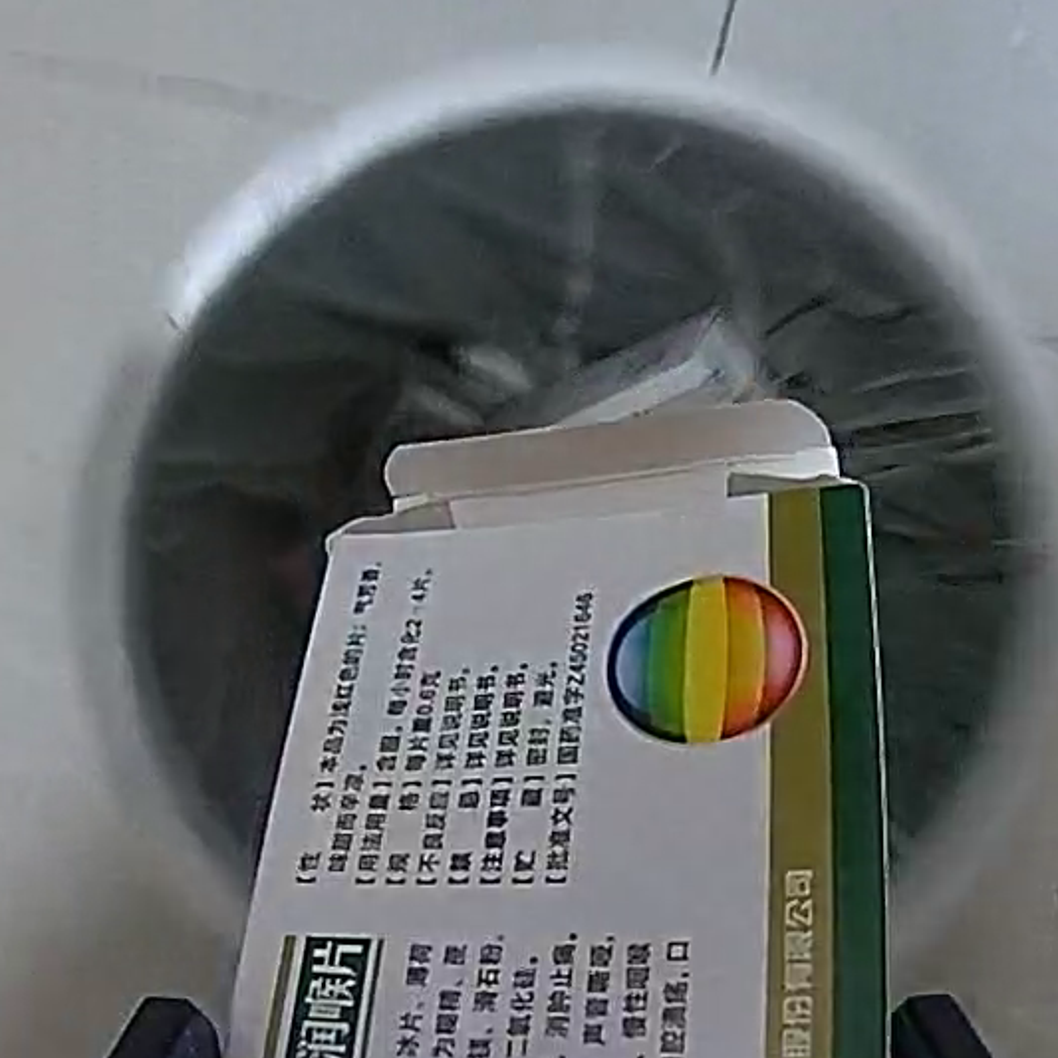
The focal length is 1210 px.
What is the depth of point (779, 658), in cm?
11.9
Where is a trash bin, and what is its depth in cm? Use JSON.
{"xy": [135, 459], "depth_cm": 24.1}
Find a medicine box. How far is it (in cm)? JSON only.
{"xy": [562, 933], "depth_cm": 11.2}
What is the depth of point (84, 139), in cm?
45.7
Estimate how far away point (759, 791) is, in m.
0.114
